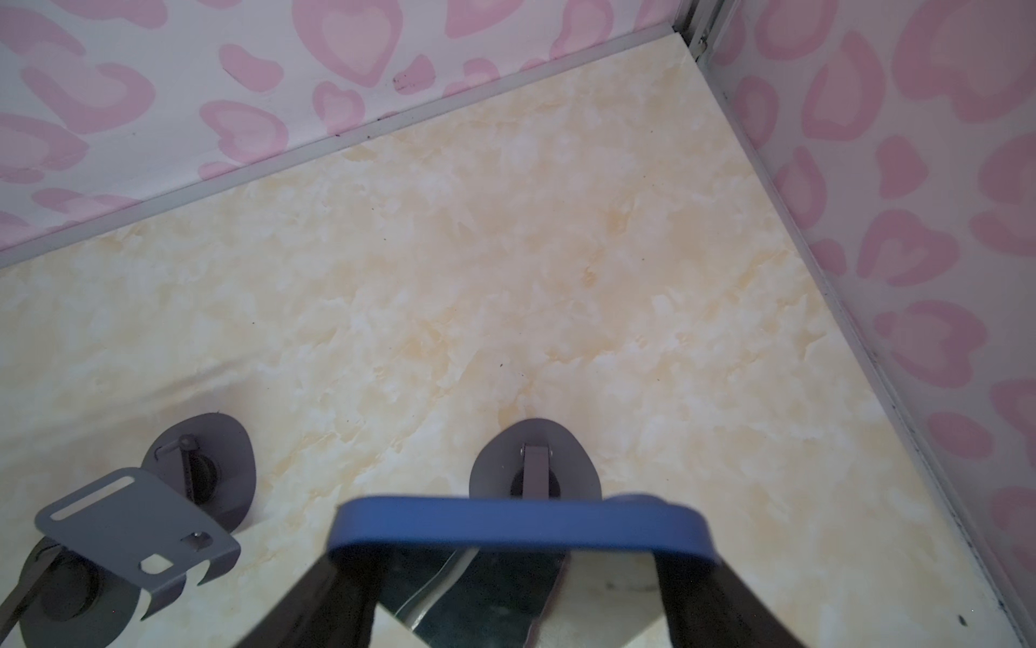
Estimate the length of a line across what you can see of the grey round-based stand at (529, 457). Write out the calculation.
Actual size ≈ 7.7 cm
Edge pixels: (476, 457), (590, 459)
Size in the image = √((590 - 476)² + (459 - 457)²) = 114 px
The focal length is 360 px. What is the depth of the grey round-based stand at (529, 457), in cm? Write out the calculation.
Distance from the camera = focal length × actual size / size in the image = 360 × 7.7 / 114 = 24.3 cm
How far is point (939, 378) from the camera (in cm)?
26.0
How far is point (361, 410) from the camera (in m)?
0.258
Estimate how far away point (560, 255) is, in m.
0.277
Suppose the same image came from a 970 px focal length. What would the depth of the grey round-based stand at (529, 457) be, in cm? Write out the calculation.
Distance from the camera = focal length × actual size / size in the image = 970 × 7.7 / 114 = 65.5 cm
